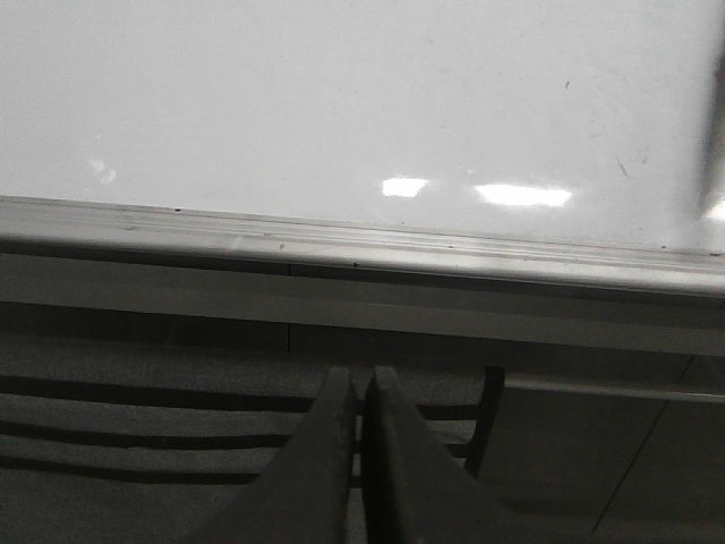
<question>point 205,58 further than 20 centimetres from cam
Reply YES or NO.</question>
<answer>YES</answer>
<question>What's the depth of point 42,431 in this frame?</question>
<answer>Around 39.1 centimetres.</answer>
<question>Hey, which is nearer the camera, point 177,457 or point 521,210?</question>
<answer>That's point 521,210.</answer>
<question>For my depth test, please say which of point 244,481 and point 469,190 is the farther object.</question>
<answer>I'd go with point 244,481.</answer>
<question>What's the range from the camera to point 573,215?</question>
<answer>It's 25.9 centimetres away.</answer>
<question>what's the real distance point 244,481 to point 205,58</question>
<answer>Around 30.7 centimetres.</answer>
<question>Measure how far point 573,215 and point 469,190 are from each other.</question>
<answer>Around 4.9 centimetres, point to point.</answer>
